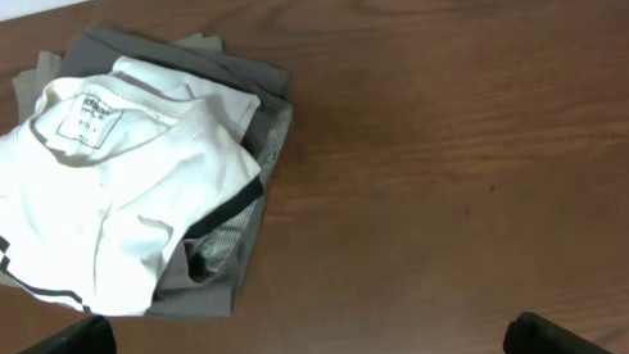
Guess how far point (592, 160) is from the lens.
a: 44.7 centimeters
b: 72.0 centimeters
a
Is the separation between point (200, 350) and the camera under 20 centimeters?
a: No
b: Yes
a
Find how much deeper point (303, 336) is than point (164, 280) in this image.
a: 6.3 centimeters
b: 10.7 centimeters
a
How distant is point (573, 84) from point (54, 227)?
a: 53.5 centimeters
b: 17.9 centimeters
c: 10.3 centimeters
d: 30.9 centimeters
a
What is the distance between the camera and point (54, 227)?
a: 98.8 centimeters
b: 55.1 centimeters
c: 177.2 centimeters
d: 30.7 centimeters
d
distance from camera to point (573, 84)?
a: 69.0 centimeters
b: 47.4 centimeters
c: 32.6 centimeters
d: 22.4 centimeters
b
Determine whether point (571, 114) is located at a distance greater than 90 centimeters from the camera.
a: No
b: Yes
a
